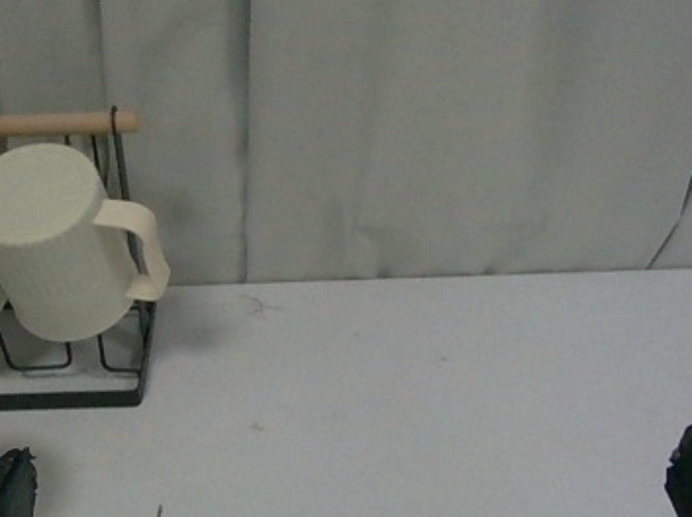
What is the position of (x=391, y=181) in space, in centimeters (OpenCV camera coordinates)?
(3.1, -5.5, 56.7)

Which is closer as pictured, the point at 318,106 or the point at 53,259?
the point at 53,259

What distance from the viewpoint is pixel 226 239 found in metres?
0.589

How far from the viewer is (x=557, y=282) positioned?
641 mm

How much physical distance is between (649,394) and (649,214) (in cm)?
15.4

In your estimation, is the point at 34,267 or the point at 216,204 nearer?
the point at 34,267

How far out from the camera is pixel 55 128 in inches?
17.81

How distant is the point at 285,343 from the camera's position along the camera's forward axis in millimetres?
556

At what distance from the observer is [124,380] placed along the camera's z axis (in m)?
0.506

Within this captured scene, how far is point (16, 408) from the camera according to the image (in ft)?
1.581

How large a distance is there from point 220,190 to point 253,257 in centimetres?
6.5

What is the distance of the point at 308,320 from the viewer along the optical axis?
584 millimetres

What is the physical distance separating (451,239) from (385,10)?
190 mm

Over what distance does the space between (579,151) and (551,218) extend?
0.188 feet

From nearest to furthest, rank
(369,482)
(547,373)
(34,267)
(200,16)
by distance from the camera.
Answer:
1. (34,267)
2. (369,482)
3. (200,16)
4. (547,373)

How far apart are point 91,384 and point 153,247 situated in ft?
0.423

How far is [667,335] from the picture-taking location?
0.584m

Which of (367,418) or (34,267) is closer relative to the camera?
(34,267)

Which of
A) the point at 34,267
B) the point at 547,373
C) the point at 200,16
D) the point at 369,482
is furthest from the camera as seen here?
the point at 547,373

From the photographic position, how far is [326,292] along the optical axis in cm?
61.7

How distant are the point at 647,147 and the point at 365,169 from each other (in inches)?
7.87

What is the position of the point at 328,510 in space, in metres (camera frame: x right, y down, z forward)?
(-0.010, 0.137, 0.423)

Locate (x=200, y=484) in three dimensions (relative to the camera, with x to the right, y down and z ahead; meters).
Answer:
(-0.083, 0.129, 0.435)
